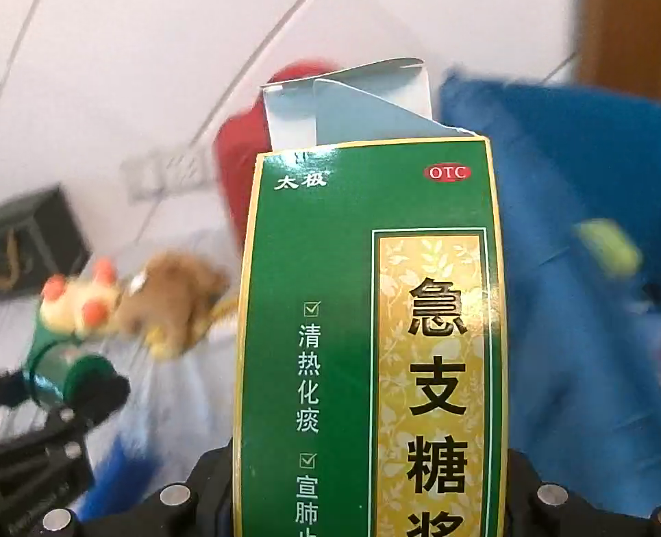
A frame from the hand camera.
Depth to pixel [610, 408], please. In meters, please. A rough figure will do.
The depth is 0.12 meters.
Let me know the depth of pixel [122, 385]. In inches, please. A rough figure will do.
Approximately 8 inches.
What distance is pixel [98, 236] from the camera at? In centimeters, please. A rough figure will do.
Maybe 79 centimeters.
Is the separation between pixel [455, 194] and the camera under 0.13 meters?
Yes
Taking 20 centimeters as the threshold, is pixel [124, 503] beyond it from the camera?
Yes
